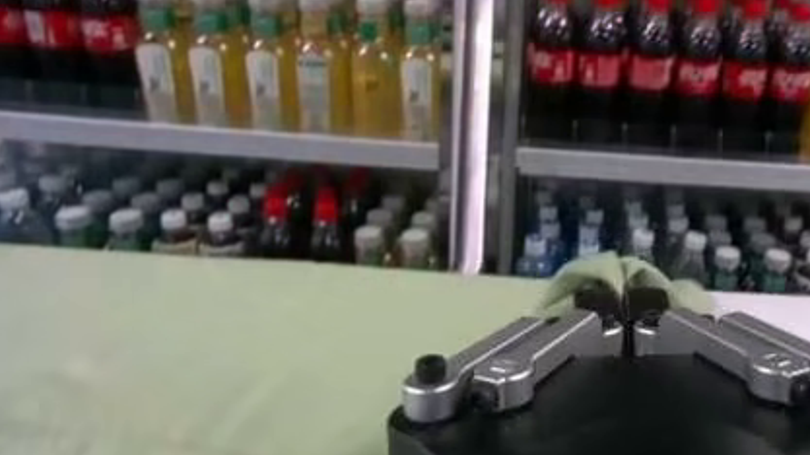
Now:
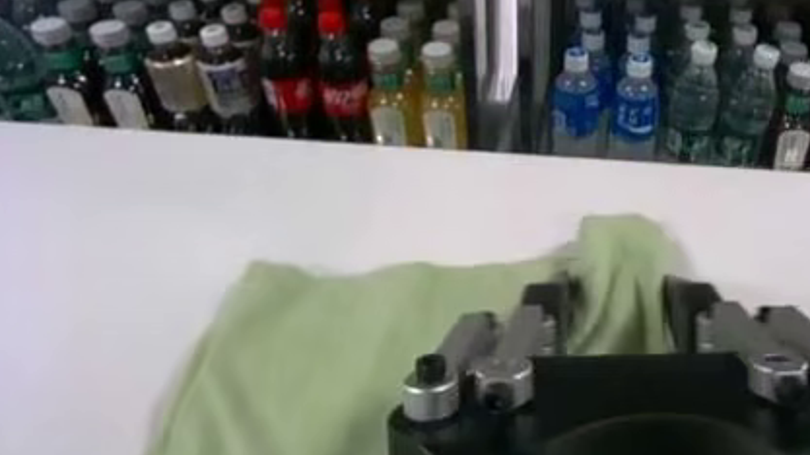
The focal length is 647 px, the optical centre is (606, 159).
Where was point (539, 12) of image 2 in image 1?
[504, 207]
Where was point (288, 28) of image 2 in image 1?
[286, 216]
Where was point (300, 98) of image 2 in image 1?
hidden
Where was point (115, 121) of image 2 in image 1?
hidden
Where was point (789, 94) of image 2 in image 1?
[716, 273]
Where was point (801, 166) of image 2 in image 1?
hidden
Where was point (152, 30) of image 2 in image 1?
[166, 217]
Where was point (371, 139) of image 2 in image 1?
hidden
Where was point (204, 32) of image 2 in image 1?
[212, 219]
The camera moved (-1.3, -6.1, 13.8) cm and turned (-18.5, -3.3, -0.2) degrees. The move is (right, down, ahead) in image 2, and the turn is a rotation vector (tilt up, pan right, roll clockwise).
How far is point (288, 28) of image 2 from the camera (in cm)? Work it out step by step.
Same point in image 1: (286, 216)
Lens distortion: small
Without the rotation = (286, 216) rotated by (18.5, 3.3, 0.2) degrees = (324, 4)
Parallax in x = 324 - 288 = 36 px
Pixels from centre = 324 - 606 = -282 px
Depth = (focal length * move right - pixels from centre * move ahead) / parallax = (647 * (-1.3) - (-282) * 13.8) / 36 = (-841.1 - (-3891.6)) / 36 = 3050.5 / 36 = 84.7 cm
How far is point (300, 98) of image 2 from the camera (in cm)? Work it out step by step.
Same point in image 1: hidden, so can't triangulate
Depth by eye ≈ 87.3 cm
